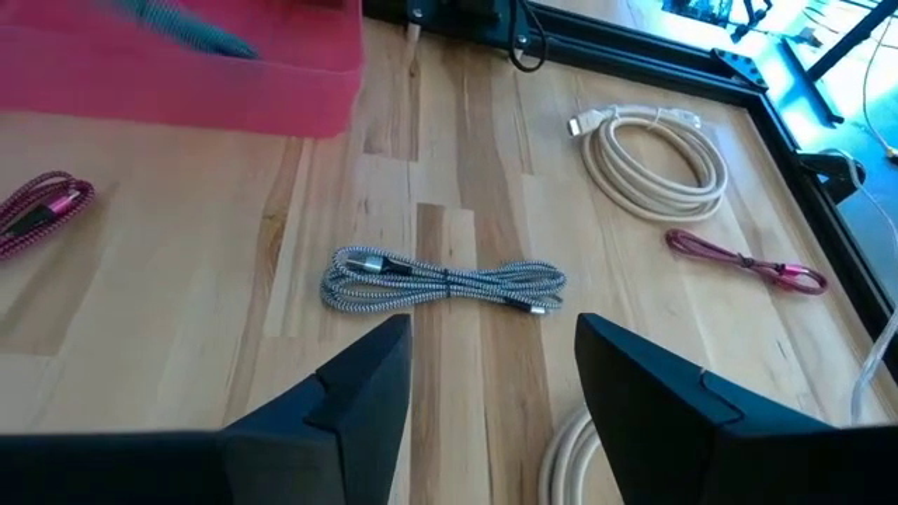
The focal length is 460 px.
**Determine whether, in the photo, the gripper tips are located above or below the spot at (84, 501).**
above

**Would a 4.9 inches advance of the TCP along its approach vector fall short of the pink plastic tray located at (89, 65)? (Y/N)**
Y

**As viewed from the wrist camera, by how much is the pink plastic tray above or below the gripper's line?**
2.6 inches up

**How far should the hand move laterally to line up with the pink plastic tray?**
9.2 inches left

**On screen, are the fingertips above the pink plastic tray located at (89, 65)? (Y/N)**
N

